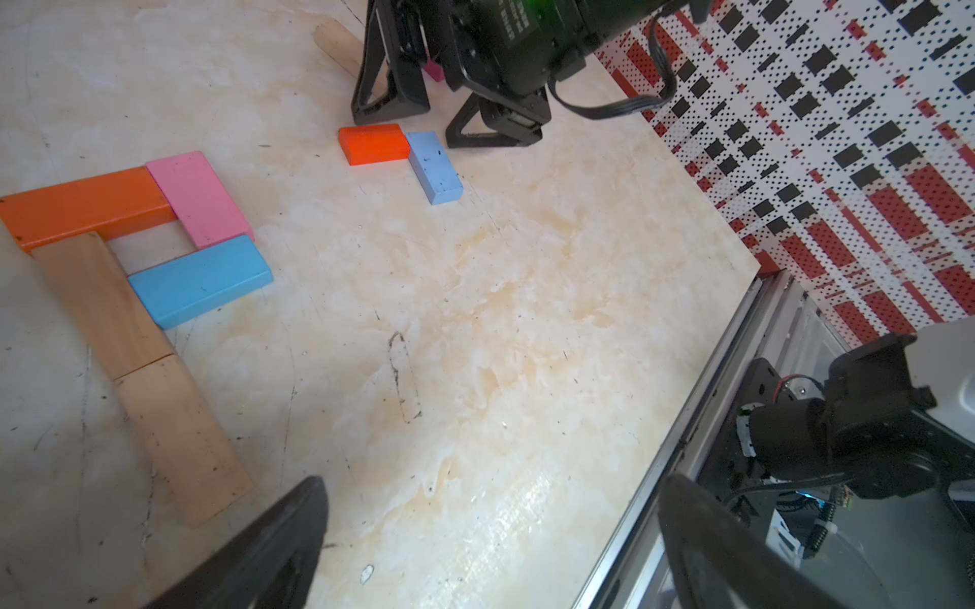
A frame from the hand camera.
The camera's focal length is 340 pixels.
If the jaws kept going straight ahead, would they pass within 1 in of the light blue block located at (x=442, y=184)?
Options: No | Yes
No
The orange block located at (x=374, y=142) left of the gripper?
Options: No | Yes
Yes
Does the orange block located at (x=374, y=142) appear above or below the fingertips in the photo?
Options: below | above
above
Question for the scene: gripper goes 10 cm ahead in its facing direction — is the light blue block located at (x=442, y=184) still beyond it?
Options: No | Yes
Yes
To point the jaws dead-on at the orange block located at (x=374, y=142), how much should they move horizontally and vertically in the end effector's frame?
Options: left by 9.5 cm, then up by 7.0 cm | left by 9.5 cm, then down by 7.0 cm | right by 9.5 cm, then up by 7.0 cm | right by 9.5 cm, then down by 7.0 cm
left by 9.5 cm, then up by 7.0 cm
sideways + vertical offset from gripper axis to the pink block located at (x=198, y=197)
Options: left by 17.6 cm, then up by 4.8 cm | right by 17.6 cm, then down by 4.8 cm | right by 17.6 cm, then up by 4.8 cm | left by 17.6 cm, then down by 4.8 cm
left by 17.6 cm, then up by 4.8 cm
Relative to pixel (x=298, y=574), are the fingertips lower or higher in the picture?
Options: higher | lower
higher
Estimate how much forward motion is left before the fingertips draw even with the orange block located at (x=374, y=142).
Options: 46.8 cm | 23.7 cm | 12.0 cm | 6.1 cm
23.7 cm
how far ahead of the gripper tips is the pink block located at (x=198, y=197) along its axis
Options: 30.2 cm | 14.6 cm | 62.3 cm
14.6 cm
